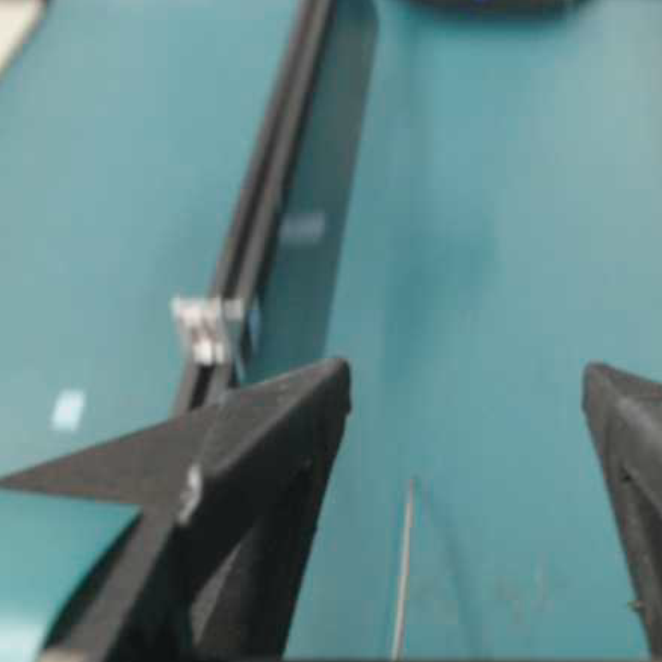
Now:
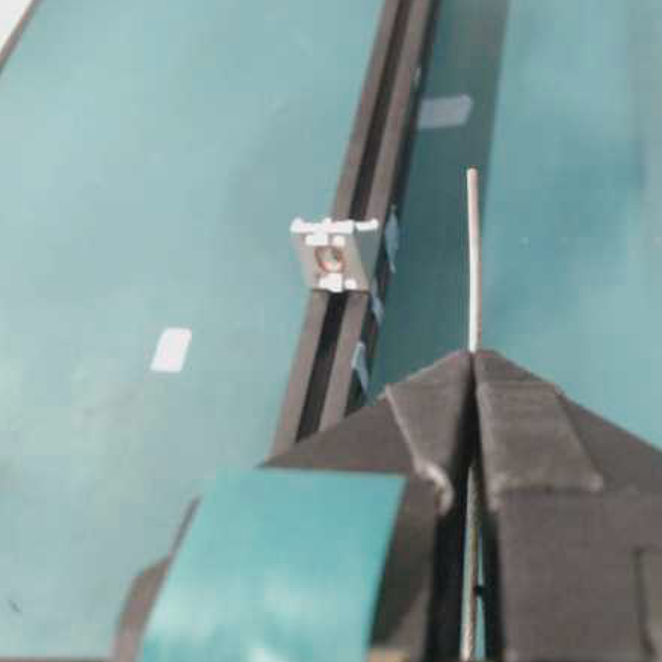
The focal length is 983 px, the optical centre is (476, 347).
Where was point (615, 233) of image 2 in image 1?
[435, 326]
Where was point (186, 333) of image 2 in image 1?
[80, 396]
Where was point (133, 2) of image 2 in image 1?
[44, 133]
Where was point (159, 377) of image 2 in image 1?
[55, 431]
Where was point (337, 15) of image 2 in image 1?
[219, 152]
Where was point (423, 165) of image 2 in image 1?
[284, 271]
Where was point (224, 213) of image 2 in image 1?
[116, 305]
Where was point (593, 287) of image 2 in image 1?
[414, 367]
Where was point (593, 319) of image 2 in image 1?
[413, 390]
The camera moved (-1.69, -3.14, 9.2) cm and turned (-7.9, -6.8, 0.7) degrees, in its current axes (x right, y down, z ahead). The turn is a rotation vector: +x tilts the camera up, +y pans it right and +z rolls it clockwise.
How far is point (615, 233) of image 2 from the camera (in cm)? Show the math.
Same point in image 1: (435, 326)
Lens distortion: small
With the camera's turn undone = (435, 326) rotated by (7.9, 6.8, -0.7) degrees = (551, 189)
Disparity in x = 551 − 615 = -64 px
Pixels from centre = 551 − 476 = 75 px
Depth = (focal length × move right − pixels from centre × move ahead) / disparity = (983 × (-1.69) − 75 × 9.2) / (-64) = (-1661.27 − 690) / (-64) = -2351.27 / (-64) = 36.7 cm
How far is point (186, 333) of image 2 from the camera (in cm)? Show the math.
Same point in image 1: (80, 396)
Lens distortion: small
With the camera's turn undone = (80, 396) rotated by (7.9, 6.8, -0.7) degrees = (209, 265)
Disparity in y = 265 − 333 = -68 px
Pixels from centre = 265 − 347 = -82 px
Depth = (focal length × move down − pixels from centre × move ahead) / disparity = (983 × (-3.14) − (-82) × 9.2) / (-68) = (-3086.62 − (-754.4)) / (-68) = -2332.22 / (-68) = 34.3 cm
